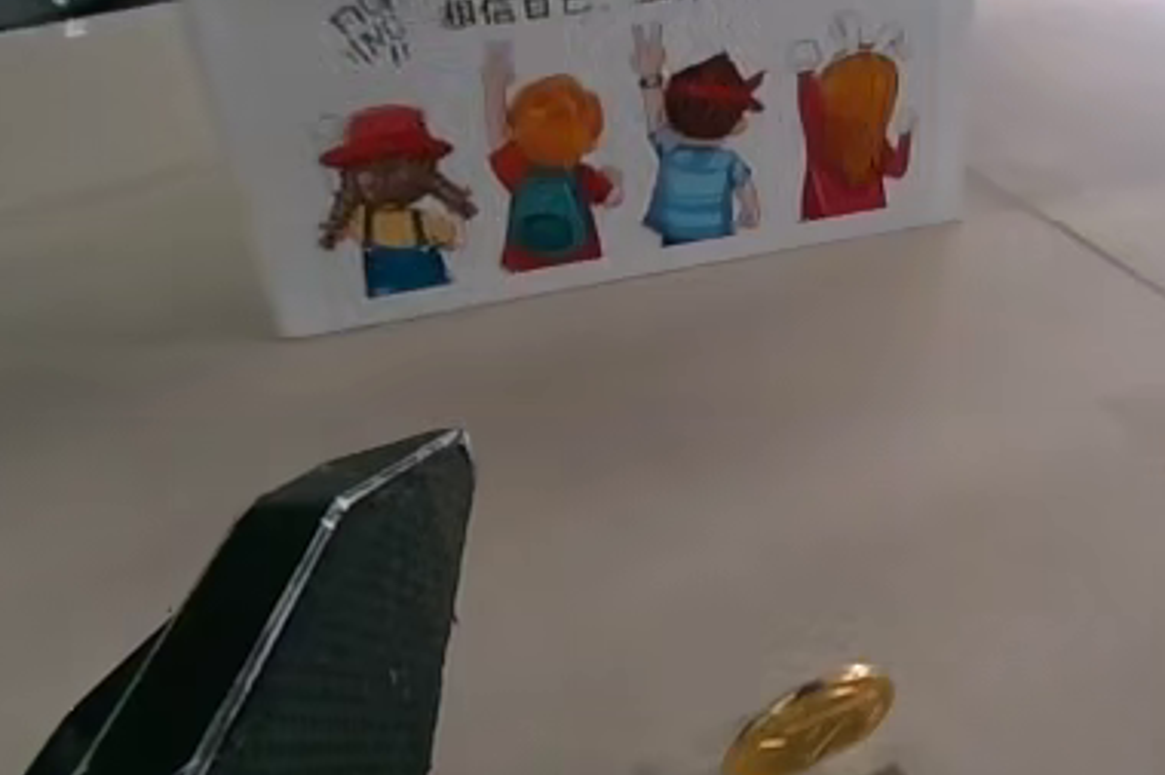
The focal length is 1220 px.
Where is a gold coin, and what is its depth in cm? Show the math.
Location: (832, 712)
Opposite edges: (722, 768), (890, 684)
Span in the image = sqrt((890 - 722)^2 + (768 - 684)^2) = 188 px
Physical span: about 2.5 cm
Distance from the camera = focal length * physical span / span in the image = 1220 * 2.5 / 188 = 16.2 cm
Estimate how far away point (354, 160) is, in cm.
25.3
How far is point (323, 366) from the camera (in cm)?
26.3
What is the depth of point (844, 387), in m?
0.250
